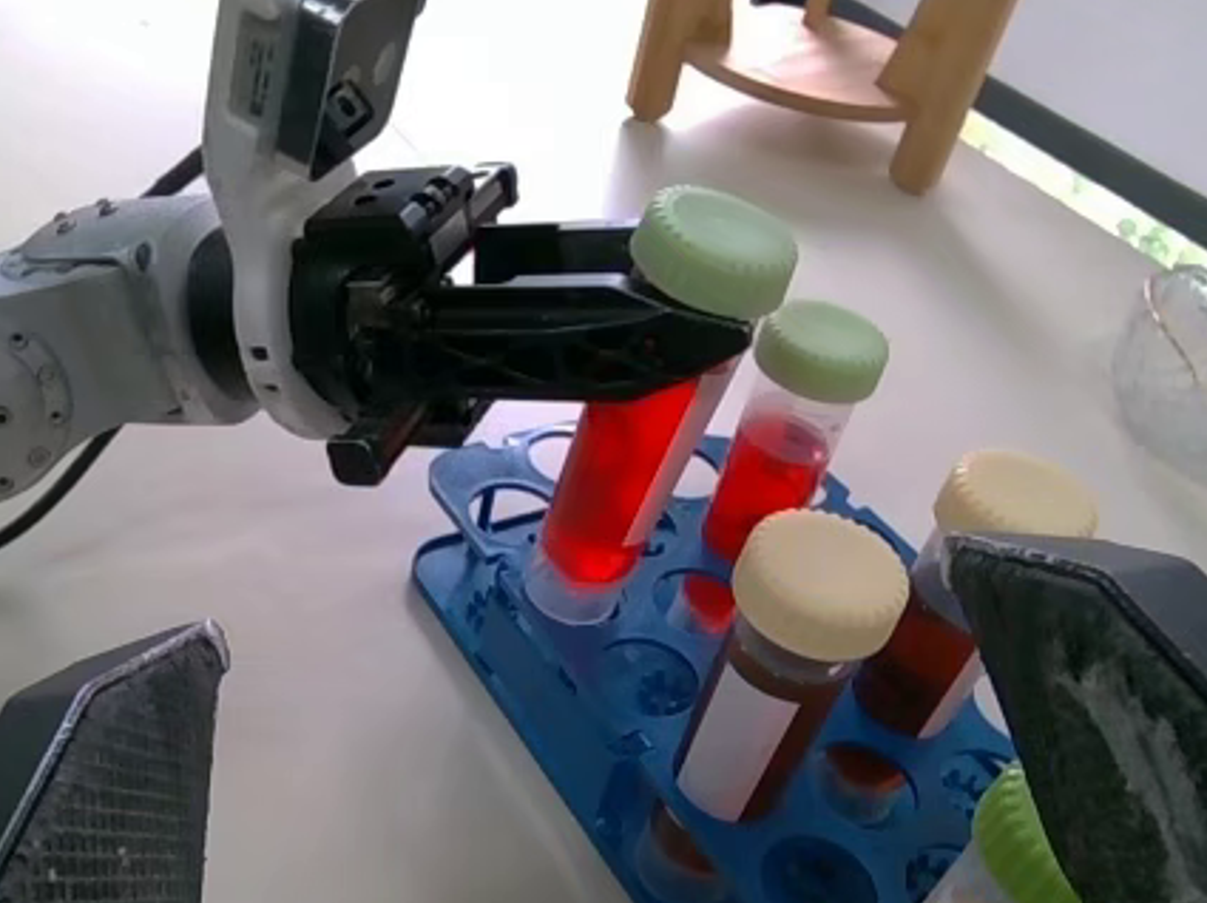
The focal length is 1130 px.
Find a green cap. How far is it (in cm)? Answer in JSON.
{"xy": [708, 248], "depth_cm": 23.1}
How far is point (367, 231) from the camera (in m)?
0.25
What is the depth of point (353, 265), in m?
0.25
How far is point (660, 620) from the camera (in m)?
0.30
